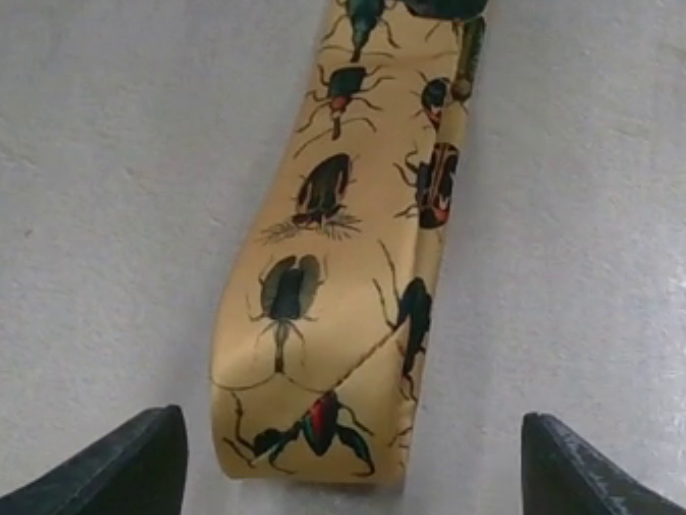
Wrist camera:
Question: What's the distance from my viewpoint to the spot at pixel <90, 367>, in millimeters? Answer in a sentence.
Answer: The estimated depth of the spot at pixel <90, 367> from the camera is 202 millimeters.

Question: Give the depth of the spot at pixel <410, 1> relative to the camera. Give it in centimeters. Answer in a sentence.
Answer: From where the picture was taken, the spot at pixel <410, 1> is about 14.0 centimeters away.

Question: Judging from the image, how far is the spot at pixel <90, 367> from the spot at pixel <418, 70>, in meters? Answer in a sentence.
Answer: The direct distance between the spot at pixel <90, 367> and the spot at pixel <418, 70> works out to 0.102 meters.

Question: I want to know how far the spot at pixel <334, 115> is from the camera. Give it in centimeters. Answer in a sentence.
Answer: The spot at pixel <334, 115> is at a depth of 19.4 centimeters.

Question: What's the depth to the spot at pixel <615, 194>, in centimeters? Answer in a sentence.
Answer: The range from the camera to the spot at pixel <615, 194> is 21.3 centimeters.

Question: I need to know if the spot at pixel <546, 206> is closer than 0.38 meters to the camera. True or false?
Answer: true

